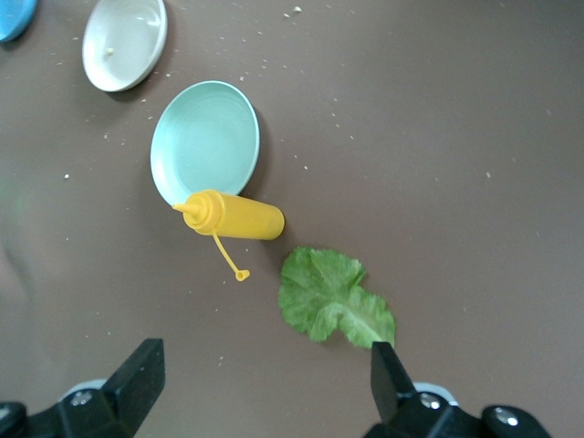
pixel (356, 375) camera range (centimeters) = 42.3
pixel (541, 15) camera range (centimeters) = 36.7
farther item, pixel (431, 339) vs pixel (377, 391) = pixel (431, 339)
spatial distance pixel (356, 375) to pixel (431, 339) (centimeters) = 10.0
